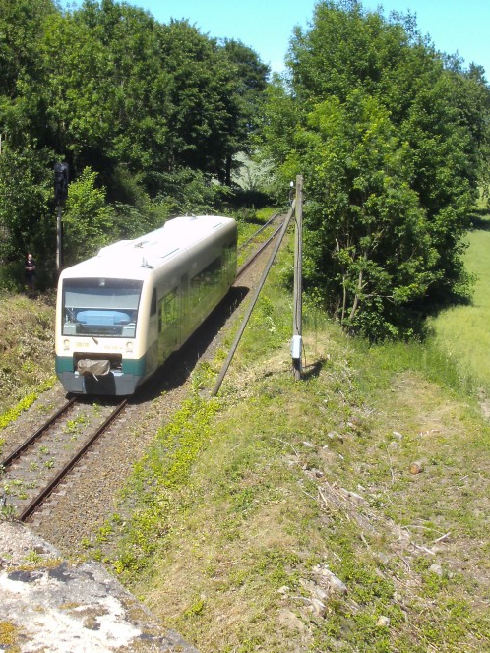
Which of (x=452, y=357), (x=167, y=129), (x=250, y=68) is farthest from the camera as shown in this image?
(x=250, y=68)

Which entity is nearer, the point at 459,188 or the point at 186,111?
the point at 459,188

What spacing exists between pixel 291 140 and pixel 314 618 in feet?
73.7

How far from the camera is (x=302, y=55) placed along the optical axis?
2834 cm

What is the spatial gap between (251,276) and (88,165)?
7213 mm

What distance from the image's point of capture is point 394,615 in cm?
794

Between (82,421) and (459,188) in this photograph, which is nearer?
(82,421)

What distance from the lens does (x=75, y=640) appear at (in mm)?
3447

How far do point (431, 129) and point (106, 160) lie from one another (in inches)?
474

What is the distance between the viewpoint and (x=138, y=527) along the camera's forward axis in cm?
927

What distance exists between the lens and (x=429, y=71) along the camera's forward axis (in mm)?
26668

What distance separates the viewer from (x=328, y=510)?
9.84 meters

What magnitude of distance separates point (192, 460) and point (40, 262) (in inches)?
471

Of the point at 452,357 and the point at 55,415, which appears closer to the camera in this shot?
the point at 55,415

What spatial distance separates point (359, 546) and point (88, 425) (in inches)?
214

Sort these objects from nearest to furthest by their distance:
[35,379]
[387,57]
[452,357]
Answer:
[35,379], [452,357], [387,57]

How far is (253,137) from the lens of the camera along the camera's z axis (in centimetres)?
2801

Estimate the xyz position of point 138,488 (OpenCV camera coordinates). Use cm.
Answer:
(-158, 239, 1037)

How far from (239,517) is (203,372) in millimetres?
6838

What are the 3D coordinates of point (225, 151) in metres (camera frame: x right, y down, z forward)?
(-1.17, -10.53, 42.30)

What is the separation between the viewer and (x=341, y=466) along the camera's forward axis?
11.7 metres

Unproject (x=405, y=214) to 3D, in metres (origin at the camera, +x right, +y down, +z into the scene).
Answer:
(4.39, -3.06, 19.45)

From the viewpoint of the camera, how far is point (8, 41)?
68.4 ft
